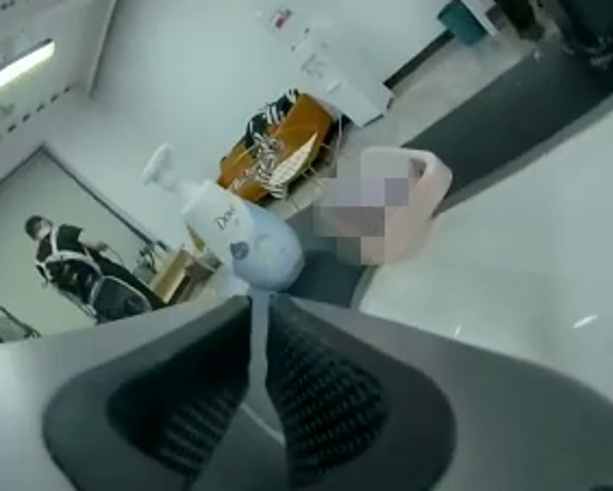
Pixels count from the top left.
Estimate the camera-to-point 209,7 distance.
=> Looks like 2.3 metres.
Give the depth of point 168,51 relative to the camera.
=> 2.8 metres.
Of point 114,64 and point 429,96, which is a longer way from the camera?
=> My answer is point 114,64.
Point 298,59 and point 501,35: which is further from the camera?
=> Point 298,59 is further.
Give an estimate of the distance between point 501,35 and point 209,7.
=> It's about 2.4 metres.
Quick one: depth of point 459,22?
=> Roughly 1.7 metres.
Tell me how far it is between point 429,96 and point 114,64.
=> 3.6 metres
